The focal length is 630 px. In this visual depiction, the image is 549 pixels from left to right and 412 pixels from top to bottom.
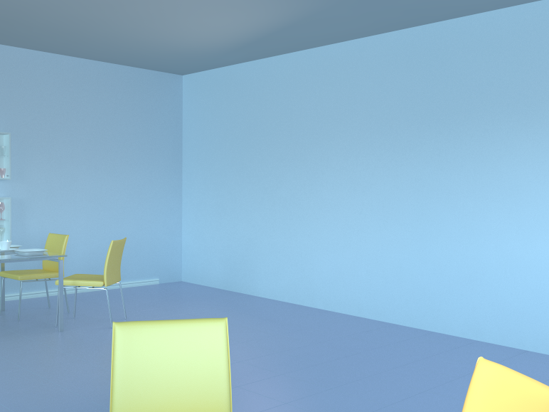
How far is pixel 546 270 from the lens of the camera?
4.26 metres

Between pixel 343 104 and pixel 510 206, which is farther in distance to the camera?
pixel 343 104

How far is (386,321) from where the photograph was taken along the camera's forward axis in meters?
5.32

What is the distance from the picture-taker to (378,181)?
5.38m

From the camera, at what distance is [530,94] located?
14.7 feet

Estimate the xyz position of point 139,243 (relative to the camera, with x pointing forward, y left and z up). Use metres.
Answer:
(7.32, 1.55, -0.43)

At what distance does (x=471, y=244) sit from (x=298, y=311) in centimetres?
181

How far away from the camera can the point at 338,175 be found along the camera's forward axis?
5.74 meters

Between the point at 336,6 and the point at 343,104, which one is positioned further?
the point at 343,104

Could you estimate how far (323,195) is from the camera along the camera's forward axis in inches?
232

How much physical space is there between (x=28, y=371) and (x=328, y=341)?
6.69ft

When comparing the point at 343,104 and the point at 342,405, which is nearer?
the point at 342,405

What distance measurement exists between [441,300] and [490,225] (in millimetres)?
735

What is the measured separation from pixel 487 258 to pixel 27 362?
3245mm

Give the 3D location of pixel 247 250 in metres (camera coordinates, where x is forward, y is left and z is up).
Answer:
(6.76, 0.28, -0.47)

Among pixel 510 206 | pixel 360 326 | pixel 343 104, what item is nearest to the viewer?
pixel 510 206

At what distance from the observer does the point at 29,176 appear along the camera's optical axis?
6433mm

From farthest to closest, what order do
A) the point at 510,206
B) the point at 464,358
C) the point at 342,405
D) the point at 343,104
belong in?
the point at 343,104 → the point at 510,206 → the point at 464,358 → the point at 342,405

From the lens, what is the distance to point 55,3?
15.8 ft

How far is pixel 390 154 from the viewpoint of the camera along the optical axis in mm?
5323

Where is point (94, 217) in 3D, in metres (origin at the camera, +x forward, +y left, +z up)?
(6.93, 1.96, -0.12)

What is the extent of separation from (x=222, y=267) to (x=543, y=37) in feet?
13.5

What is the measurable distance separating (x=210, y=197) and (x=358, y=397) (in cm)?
426
